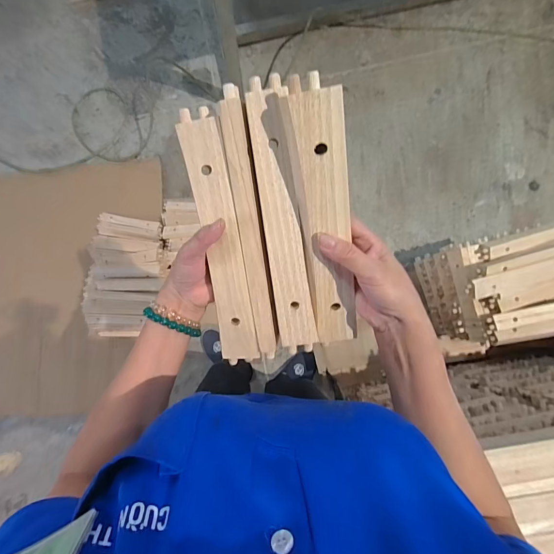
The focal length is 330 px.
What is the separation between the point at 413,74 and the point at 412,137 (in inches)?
10.74

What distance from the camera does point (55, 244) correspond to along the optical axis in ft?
4.25

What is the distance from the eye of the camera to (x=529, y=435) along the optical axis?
0.56m

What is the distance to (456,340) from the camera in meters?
1.06

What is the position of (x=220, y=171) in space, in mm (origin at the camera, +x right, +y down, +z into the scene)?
(-55, -101, 313)

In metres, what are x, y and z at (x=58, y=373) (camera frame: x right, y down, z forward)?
(-0.843, 0.368, 1.253)

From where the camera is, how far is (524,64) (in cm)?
128.9

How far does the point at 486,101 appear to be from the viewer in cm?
129.2

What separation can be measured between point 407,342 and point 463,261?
686 millimetres

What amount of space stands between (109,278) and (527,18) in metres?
1.83

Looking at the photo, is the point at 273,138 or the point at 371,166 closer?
the point at 273,138

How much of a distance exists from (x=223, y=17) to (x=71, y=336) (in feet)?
3.98

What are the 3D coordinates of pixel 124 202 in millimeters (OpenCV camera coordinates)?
(-641, -316, 1355)

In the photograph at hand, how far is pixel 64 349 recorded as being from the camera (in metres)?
1.26

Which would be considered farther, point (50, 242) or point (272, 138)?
point (50, 242)

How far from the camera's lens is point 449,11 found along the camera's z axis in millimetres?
1337

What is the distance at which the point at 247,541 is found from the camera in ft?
0.57

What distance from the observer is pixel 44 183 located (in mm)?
1321

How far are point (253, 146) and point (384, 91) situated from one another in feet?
4.18

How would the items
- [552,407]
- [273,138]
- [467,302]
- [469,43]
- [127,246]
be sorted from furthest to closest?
[469,43] > [127,246] > [467,302] > [552,407] > [273,138]

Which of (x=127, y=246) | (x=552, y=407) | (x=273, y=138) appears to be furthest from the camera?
(x=127, y=246)

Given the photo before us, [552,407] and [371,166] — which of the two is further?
[371,166]

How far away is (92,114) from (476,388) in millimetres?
1654
